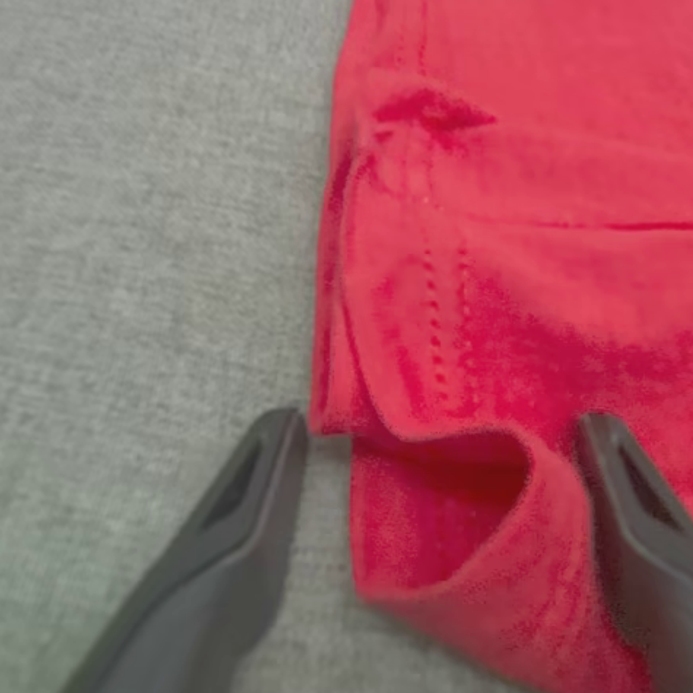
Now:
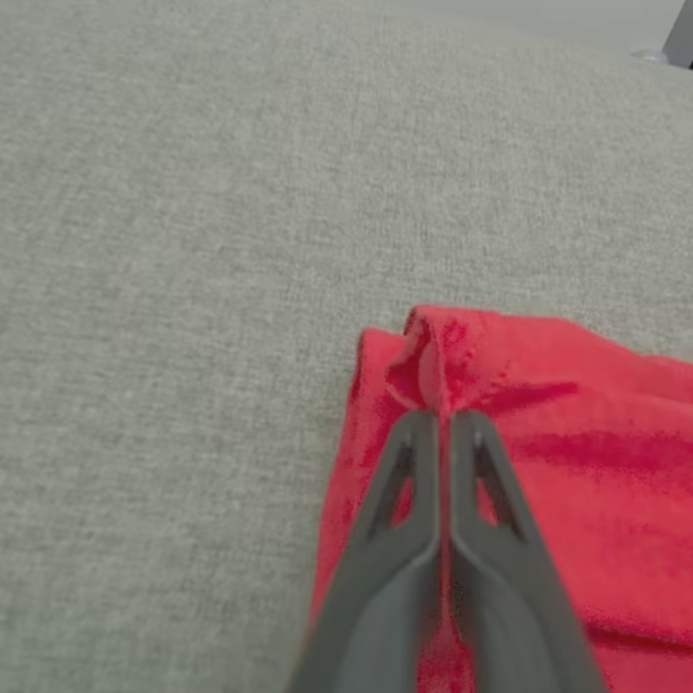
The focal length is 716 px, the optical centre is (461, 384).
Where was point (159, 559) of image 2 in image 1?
[112, 200]
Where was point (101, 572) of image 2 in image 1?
[51, 205]
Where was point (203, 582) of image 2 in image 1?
[156, 223]
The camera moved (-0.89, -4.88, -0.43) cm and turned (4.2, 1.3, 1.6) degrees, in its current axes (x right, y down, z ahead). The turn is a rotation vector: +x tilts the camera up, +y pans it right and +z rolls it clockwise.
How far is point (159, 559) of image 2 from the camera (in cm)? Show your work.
Same point in image 1: (112, 200)
Lens distortion: small
Corrected for the turn = (112, 200) rotated by (-4.2, -1.3, -1.6) degrees = (93, 263)
Parallax in y = 263 - 559 = -296 px
Pixels from centre = 263 - 384 = -121 px
Depth = (focal length * move down - pixels from centre * move ahead) / parallax = (716 * (-4.88) - (-121) * (-0.43)) / (-296) = (-3494.08 - 52.03) / (-296) = -3546.11 / (-296) = 12.0 cm
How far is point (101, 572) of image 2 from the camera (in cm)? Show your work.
Same point in image 1: (51, 205)
Lens distortion: small
Corrected for the turn = (51, 205) rotated by (-4.2, -1.3, -1.6) degrees = (31, 269)
Parallax in y = 269 - 572 = -303 px
Pixels from centre = 269 - 384 = -115 px
Depth = (focal length * move down - pixels from centre * move ahead) / parallax = (716 * (-4.88) - (-115) * (-0.43)) / (-303) = (-3494.08 - 49.45) / (-303) = -3543.53 / (-303) = 11.7 cm
